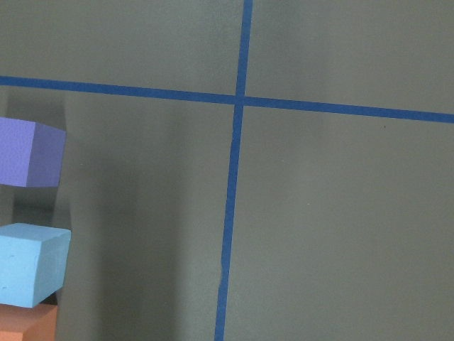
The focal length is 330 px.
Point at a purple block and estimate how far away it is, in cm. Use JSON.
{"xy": [32, 145], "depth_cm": 29.7}
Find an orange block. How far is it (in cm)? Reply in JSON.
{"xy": [21, 323], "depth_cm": 30.8}
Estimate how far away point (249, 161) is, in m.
0.36
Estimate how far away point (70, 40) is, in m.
0.36
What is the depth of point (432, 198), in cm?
36.0
